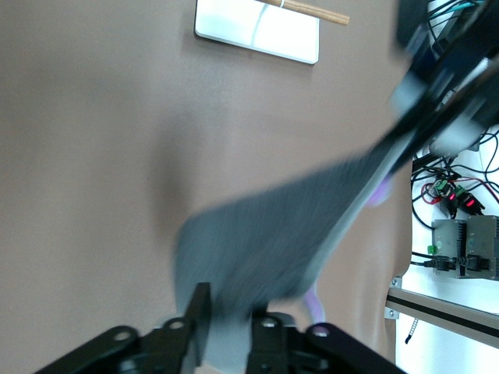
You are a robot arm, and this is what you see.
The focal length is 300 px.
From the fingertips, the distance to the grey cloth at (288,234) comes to 47 millimeters.
